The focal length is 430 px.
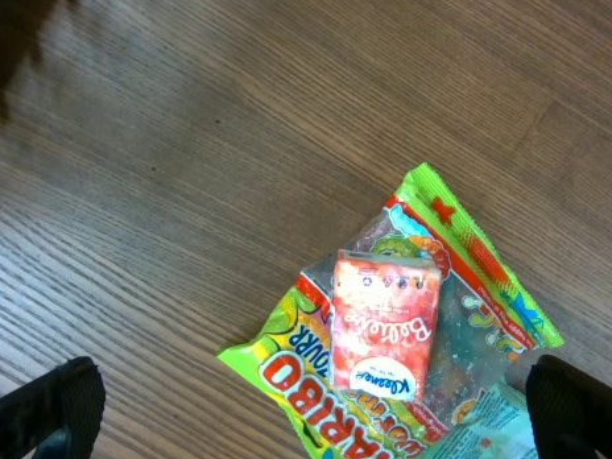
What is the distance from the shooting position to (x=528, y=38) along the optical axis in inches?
9.69

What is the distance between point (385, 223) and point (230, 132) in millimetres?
103

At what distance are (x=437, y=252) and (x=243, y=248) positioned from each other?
11.2cm

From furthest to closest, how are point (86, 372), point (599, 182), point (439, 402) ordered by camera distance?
point (599, 182) > point (439, 402) > point (86, 372)

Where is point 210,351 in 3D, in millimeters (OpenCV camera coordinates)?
(-59, 75, 266)

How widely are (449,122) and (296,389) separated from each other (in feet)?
0.59

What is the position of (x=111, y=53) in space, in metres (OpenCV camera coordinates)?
(-0.107, -0.097, 0.238)

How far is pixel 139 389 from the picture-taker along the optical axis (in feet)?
0.88

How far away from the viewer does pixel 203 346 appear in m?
0.27

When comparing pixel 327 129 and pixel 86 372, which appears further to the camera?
pixel 327 129

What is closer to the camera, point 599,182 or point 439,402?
point 439,402

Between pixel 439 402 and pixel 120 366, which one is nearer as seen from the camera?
pixel 439 402

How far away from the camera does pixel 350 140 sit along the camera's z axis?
0.823ft

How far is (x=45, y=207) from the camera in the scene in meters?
0.25

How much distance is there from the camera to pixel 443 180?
0.26 meters

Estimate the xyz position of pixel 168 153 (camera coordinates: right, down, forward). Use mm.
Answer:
(-79, -44, 248)

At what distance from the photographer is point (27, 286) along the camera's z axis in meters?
0.26

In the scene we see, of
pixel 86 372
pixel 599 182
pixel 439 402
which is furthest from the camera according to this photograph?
pixel 599 182

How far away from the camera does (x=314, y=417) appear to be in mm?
247

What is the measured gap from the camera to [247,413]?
10.79 inches

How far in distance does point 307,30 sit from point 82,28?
12.4 centimetres

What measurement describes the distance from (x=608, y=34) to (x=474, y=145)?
0.10 meters

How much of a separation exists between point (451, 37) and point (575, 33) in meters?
0.08
